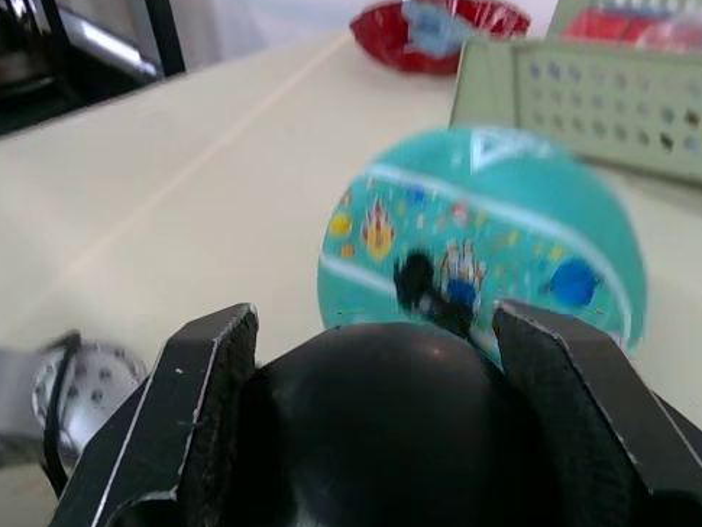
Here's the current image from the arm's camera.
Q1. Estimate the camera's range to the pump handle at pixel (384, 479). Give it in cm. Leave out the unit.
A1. 6.8

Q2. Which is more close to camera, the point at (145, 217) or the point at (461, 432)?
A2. point at (461, 432)

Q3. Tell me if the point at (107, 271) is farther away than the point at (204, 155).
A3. no

